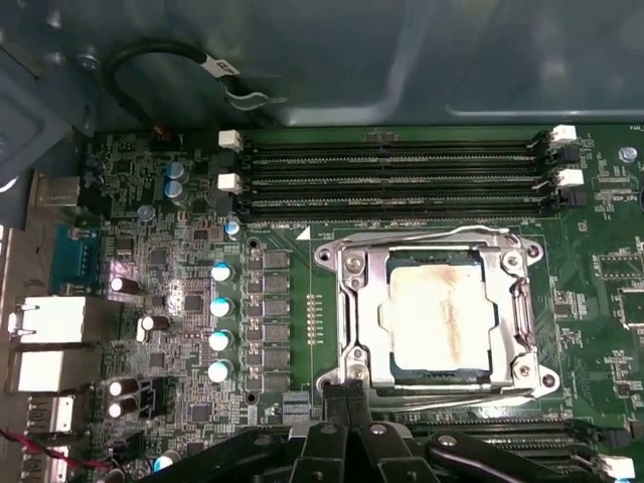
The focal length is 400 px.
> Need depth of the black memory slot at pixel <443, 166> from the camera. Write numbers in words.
one hundred eighty-five millimetres
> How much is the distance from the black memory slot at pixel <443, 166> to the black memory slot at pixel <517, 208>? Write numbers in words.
thirty-nine millimetres
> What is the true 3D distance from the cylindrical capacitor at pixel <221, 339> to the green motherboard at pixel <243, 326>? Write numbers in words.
twelve millimetres
